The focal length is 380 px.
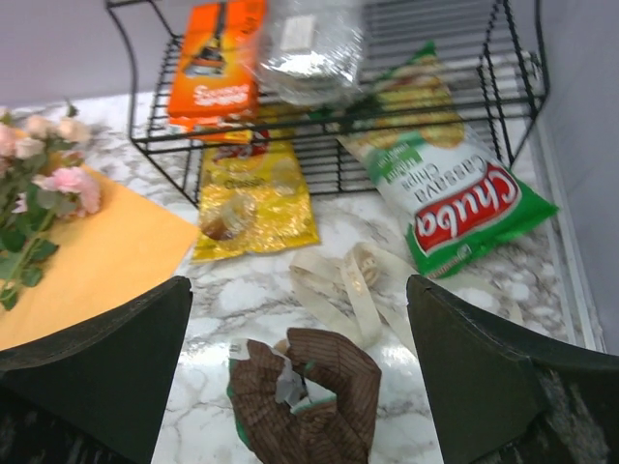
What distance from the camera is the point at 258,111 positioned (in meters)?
0.444

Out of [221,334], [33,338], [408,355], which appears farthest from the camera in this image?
[33,338]

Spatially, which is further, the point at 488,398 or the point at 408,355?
the point at 408,355

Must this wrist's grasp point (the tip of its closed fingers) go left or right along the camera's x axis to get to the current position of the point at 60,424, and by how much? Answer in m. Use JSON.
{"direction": "left", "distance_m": 0.042}

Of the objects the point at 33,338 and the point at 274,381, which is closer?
the point at 274,381

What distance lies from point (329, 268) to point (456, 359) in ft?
1.239

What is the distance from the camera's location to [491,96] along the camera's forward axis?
53.6cm

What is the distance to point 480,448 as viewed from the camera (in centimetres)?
8.5

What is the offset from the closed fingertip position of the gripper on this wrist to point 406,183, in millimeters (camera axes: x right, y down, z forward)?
(111, -76, 271)

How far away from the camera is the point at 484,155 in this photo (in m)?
0.419

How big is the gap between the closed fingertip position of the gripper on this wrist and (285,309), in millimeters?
344

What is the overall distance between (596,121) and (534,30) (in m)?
0.170

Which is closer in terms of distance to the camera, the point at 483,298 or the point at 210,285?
the point at 483,298

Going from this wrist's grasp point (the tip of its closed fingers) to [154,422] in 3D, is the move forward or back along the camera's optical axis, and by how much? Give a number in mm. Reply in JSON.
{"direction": "back", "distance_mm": 35}

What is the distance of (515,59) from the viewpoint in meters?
0.546

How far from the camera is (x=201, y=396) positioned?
1.512 feet

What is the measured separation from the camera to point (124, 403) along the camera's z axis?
0.096 m

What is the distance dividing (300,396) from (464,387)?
9.90 inches

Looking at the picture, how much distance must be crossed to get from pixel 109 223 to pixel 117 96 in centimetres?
26.7

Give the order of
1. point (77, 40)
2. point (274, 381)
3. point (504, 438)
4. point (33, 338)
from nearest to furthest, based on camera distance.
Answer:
point (504, 438) → point (274, 381) → point (33, 338) → point (77, 40)

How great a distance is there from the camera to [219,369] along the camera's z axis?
1.542 feet

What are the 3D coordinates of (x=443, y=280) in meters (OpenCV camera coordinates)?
(0.156, 0.056, 0.452)

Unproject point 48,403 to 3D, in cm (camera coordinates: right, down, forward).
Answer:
(-4.9, 3.1, 6.9)

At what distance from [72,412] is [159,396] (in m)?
0.044

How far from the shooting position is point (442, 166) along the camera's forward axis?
1.343ft

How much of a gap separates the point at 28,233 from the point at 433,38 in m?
0.671

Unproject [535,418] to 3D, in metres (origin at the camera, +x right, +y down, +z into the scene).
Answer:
(0.038, 0.031, 0.063)
